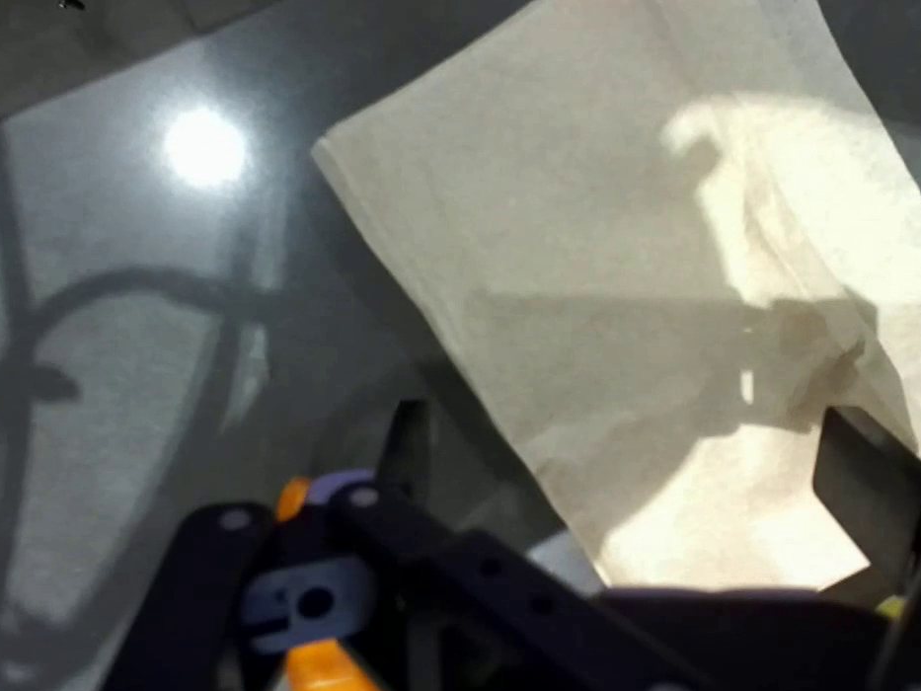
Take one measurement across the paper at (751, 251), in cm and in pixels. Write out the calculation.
True size ≈ 12.8 cm
Opposite edges: (488, 416), (901, 158)
Apparent size = √((901 − 488)² + (416 − 158)²) = 487 px
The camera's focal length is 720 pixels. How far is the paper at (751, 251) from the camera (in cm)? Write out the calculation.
Depth = focal length × true size / apparent size = 720 × 12.8 / 487 = 18.9 cm
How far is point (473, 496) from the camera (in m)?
0.20
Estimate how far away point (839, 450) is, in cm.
15.2
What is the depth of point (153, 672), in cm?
7.9
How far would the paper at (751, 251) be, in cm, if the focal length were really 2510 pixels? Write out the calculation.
Depth = focal length × true size / apparent size = 2510 × 12.8 / 487 = 66.0 cm
